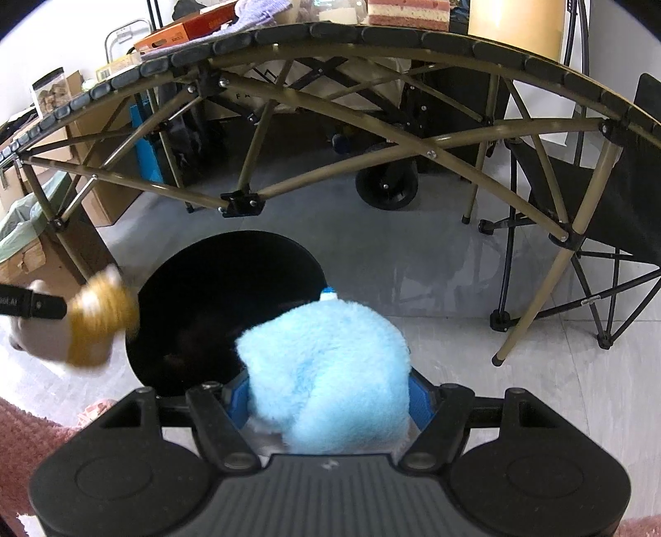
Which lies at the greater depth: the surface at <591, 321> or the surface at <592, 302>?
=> the surface at <591, 321>
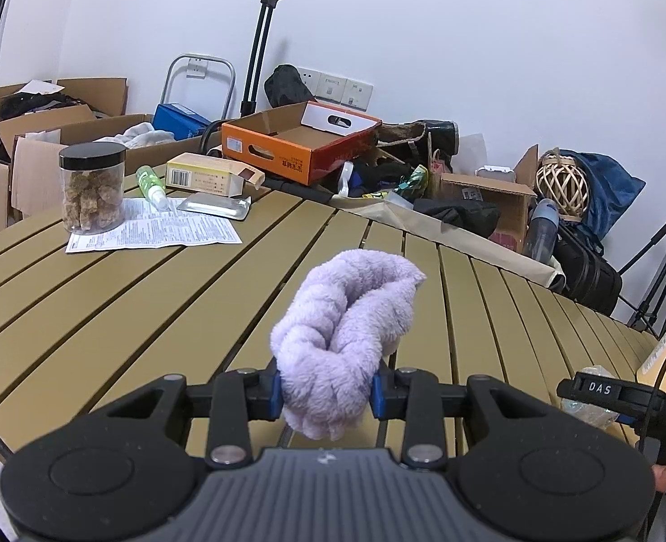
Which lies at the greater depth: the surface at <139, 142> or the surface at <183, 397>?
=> the surface at <139, 142>
